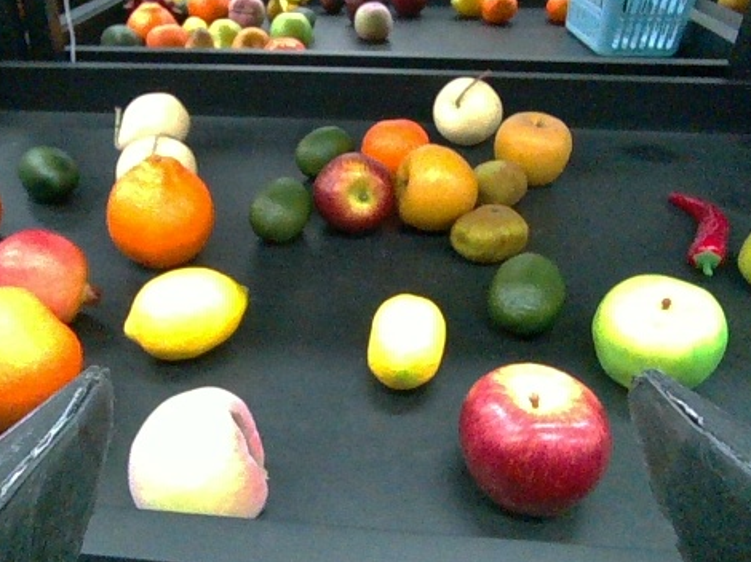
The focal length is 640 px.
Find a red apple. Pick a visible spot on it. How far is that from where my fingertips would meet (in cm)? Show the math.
Where the fingertips would meet: pixel (364, 393), depth ≈ 10.0 cm
Red apple: pixel (534, 436), depth ≈ 33.8 cm
Ahead = object depth - fingertip depth = 33.8 - 10.0 = 23.8 cm
Right of the fingertips ≈ 11.0 cm
Down from the fingertips ≈ 7.7 cm
Straight-line distance = √(ahead² + right² + down²) = √(23.8² + 11.0² + 7.7²) = 27.3 cm
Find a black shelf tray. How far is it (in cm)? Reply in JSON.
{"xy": [331, 467], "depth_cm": 40.8}
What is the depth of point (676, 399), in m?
0.09
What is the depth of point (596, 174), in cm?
79.1
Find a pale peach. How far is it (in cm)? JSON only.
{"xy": [198, 455], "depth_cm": 33.5}
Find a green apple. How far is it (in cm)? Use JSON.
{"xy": [659, 329], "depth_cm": 43.0}
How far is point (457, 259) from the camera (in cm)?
62.8
